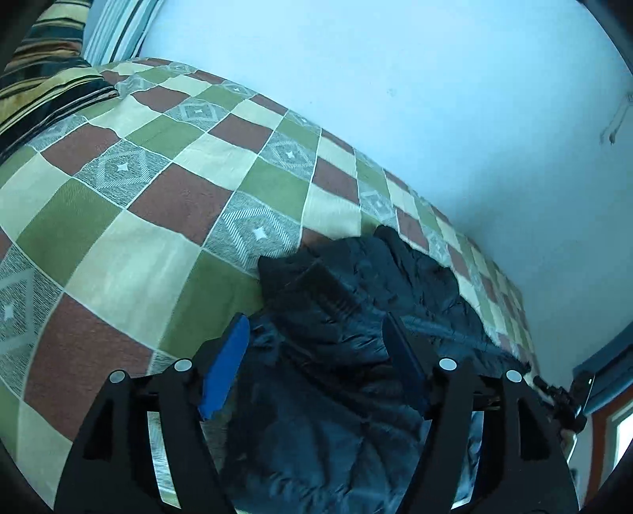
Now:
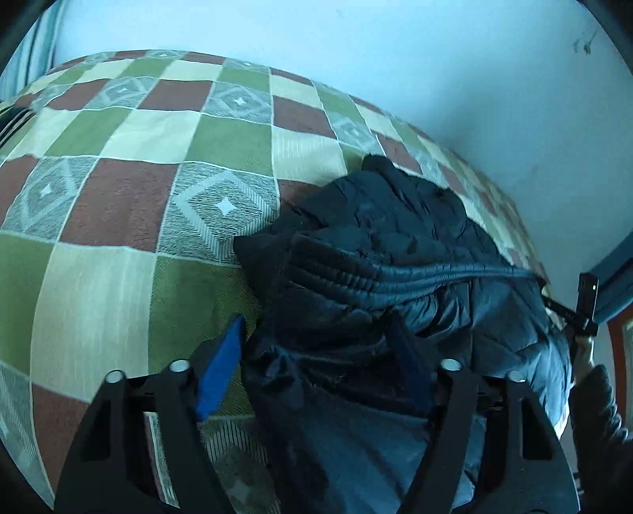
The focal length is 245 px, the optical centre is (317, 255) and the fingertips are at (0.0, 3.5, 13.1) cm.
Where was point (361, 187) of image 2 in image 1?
[365, 248]
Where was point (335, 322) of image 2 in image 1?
[317, 325]
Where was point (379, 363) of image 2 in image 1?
[341, 370]
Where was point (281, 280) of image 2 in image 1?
[290, 288]
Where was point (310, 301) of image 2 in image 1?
[305, 305]
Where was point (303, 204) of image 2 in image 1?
[316, 249]
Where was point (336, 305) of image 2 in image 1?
[323, 314]
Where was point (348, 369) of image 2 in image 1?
[321, 366]
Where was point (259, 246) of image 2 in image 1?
[277, 266]
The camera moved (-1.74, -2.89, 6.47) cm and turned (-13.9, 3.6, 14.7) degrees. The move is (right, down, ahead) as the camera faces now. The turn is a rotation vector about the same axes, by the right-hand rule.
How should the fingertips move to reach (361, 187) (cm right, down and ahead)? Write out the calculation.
Same point in image 1: (365, 248)
Lens distortion: small
With the camera's turn undone = (365, 248) rotated by (13.9, -3.6, -14.7) degrees = (340, 177)
Shift in x = 340 - 361 = -21 px
Pixels from centre = 340 - 317 = 23 px
Depth = (focal length · move right - pixels from centre · move ahead) / shift = (245 · (-1.74) - 23 · 6.47) / (-21) = (-426.3 - 148.81) / (-21) = -575.11 / (-21) = 27.4 cm
Right of the camera ≈ 5.2 cm
Down from the camera ≈ -7.9 cm
Offset = (right, down, depth) - fingertips = (5.2, -7.9, 27.4) - (0.0, 3.5, 13.1) = (5.2, -11.4, 14.3) cm
Is that point where the fingertips would close? no
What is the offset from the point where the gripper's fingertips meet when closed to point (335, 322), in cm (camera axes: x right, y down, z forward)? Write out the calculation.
Same point in image 1: (317, 325)
Lens distortion: small
With the camera's turn undone = (317, 325) rotated by (13.9, -3.6, -14.7) degrees = (312, 264)
Shift in y = 264 - 322 = -58 px
Pixels from centre = 264 - 255 = 9 px
Depth = (focal length · move down - pixels from centre · move ahead) / shift = (245 · (-2.89) - 9 · 6.47) / (-58) = (-708.05 - 58.23) / (-58) = -766.28 / (-58) = 13.2 cm
Right of the camera = (x - centre x) · depth / focal length = (335 - 317) · 13.2 / 245 = 1.0 cm
Down from the camera = (y - centre y) · depth / focal length = (322 - 255) · 13.2 / 245 = 3.6 cm
Offset = (right, down, depth) - fingertips = (1.0, 3.6, 13.2) - (0.0, 3.5, 13.1) = (1.0, 0.1, 0.1) cm
Is that point where the fingertips would close? yes
